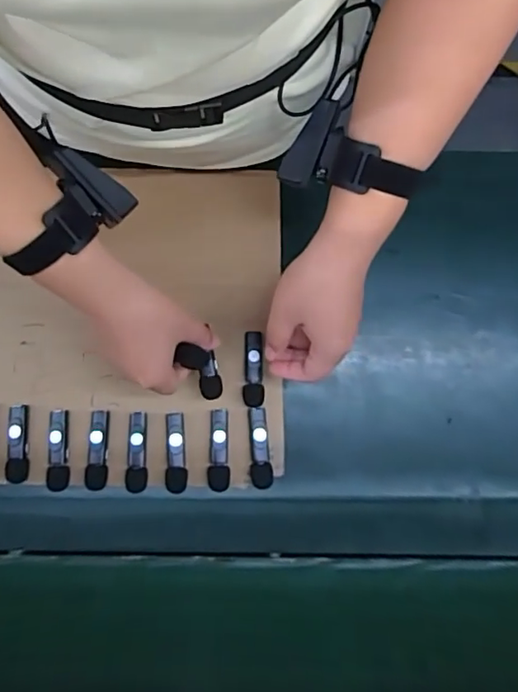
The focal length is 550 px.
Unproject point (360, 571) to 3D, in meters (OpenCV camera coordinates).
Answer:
(0.093, 0.204, 0.596)

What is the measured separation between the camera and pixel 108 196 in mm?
396

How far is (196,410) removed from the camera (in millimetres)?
517

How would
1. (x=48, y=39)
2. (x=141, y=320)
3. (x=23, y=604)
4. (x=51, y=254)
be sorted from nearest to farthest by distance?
1. (x=48, y=39)
2. (x=51, y=254)
3. (x=141, y=320)
4. (x=23, y=604)

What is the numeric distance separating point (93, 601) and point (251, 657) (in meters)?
0.158

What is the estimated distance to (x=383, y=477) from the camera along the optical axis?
569 mm

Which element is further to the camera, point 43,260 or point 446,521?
point 446,521

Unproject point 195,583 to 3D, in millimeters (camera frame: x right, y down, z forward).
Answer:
(-66, 219, 592)

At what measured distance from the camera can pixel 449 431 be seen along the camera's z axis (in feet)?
1.918

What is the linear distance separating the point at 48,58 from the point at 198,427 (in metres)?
0.330

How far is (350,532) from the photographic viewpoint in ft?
1.916

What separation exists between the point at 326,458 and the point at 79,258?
32.4 cm

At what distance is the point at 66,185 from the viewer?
37.5 centimetres

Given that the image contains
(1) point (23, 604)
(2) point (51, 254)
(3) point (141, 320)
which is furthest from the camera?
(1) point (23, 604)

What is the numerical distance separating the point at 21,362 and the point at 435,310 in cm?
41.8

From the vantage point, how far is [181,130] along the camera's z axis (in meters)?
0.407

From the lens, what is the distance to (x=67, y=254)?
0.359 meters

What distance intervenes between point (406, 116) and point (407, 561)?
42.6cm

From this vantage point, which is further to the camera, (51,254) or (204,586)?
(204,586)

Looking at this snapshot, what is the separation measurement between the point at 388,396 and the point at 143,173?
0.336 m

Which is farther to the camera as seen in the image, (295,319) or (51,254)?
(295,319)

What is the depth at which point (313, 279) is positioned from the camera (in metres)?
0.414

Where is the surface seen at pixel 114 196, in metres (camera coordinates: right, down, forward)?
(-0.111, -0.116, 0.398)
